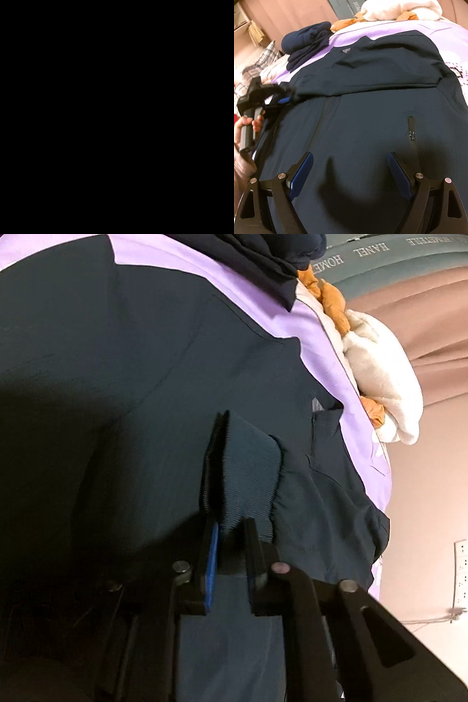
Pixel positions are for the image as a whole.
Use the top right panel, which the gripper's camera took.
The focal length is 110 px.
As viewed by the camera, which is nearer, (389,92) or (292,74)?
(389,92)

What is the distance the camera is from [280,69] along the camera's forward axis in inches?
23.89

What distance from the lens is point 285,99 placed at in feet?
0.877

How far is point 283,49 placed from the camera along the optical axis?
0.482m

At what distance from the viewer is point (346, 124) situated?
0.535ft

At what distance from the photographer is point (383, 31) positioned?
13.96 inches

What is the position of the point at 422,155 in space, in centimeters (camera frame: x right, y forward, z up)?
(7.6, 9.7, -4.0)

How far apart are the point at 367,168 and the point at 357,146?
0.032 meters

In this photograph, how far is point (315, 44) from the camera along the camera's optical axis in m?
0.425

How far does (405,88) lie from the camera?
163 millimetres

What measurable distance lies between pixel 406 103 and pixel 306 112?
0.625 ft

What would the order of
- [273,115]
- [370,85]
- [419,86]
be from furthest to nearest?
[273,115] > [370,85] > [419,86]

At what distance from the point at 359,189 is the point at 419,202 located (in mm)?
73

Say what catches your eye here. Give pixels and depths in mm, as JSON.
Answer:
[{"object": "smooth dark navy jacket", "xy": [370, 117], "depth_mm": 154}]

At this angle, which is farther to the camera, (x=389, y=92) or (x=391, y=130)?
(x=389, y=92)

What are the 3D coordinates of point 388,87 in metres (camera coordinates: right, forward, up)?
(0.063, 0.173, 0.049)

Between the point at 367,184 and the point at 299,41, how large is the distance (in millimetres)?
622

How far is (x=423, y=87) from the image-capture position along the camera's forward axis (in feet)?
0.489
